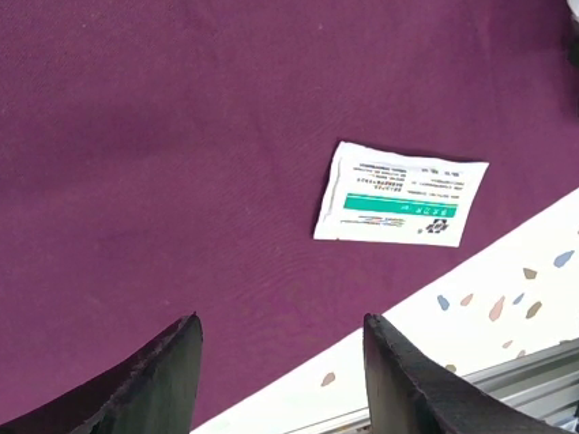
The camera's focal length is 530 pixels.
1. Measure how much further back the spot at <393, 313> is relative to the spot at <151, 221>.
0.090 meters behind.
2. Next, the distance between the spot at <563, 204> and the spot at <3, 332>.
About 0.314 meters, straight-line.
3. The spot at <3, 332> or the spot at <67, 41>: which one is nearer the camera?
the spot at <67, 41>
4. The spot at <341, 56> — depth?
Close to 0.219 meters.
5. Give me the direct distance from the spot at <67, 41> to the spot at <341, 56>.
Looks like 0.103 meters.
6. What is the direct line distance between the spot at <151, 221> and the spot at <510, 120>?
About 0.187 meters apart.
7. Guess how far the spot at <510, 120> is from the lens.
The depth is 0.272 meters.
8. camera to the spot at <563, 204> distance pls
I'd say 0.328 meters.
